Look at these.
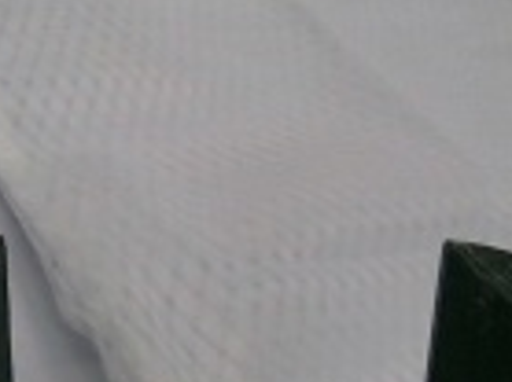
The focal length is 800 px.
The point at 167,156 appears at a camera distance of 0.22 m.
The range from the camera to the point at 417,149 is 0.28 m.
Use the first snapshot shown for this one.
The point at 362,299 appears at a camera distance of 0.21 m.
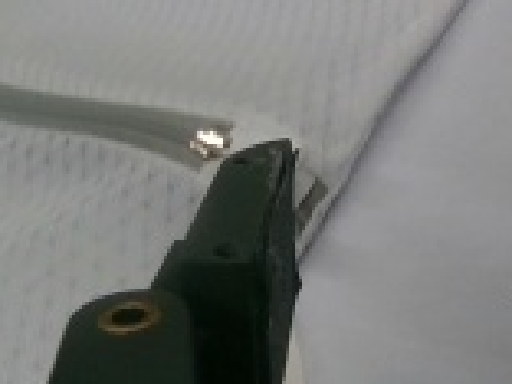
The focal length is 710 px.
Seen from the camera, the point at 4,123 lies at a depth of 0.25 m.
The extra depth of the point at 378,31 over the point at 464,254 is 0.06 m.
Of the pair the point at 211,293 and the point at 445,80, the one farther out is the point at 445,80.
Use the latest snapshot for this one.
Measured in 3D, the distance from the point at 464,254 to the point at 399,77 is 0.07 m.
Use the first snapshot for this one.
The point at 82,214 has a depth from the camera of 0.20 m.
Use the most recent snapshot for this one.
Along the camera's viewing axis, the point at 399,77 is 0.21 m out.
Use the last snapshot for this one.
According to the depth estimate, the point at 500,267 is 0.15 m from the camera.
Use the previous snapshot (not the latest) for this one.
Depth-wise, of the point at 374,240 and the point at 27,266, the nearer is the point at 27,266.
